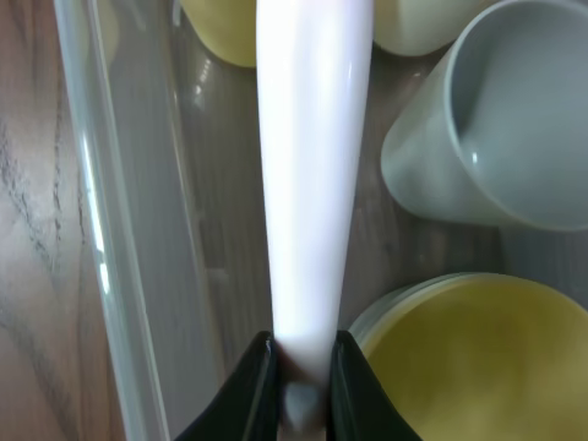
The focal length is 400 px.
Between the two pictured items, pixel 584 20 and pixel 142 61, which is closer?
pixel 584 20

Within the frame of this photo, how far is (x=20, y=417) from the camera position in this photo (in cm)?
18.4

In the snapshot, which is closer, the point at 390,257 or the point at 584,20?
the point at 584,20

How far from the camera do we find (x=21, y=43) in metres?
0.188

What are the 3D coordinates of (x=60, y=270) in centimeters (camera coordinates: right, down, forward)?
(-11.0, 2.3, 18.8)

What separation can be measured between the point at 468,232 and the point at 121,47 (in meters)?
0.202

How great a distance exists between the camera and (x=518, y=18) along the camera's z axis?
5.07 inches

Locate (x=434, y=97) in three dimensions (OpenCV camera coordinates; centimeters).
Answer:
(4.6, -4.1, 13.0)

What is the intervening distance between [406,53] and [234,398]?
177mm

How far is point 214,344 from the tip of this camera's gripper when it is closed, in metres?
0.112

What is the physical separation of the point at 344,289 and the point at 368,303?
0.015 meters

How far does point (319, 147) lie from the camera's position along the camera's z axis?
71 millimetres

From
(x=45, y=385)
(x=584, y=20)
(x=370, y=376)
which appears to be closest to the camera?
(x=370, y=376)

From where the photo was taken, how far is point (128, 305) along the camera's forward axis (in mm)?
192

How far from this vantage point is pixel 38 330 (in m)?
0.186

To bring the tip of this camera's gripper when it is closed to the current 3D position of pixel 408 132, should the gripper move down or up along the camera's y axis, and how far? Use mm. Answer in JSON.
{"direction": "up", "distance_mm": 70}

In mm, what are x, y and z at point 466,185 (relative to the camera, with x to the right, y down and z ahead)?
(55, -11, 127)

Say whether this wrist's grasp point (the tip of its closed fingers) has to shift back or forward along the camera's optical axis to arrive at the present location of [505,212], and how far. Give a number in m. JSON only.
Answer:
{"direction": "forward", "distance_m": 0.028}

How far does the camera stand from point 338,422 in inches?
2.65

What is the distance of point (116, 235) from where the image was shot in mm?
192

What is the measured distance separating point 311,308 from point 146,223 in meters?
0.136

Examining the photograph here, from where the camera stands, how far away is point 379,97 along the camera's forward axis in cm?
21.1

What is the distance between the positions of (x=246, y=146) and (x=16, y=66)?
114mm

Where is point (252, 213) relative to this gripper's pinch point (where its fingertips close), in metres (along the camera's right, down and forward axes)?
(-0.022, -0.038, 0.105)

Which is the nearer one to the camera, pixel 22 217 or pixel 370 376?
pixel 370 376

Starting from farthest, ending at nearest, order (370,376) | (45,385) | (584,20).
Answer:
1. (45,385)
2. (584,20)
3. (370,376)

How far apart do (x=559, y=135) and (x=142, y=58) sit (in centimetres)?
19.0
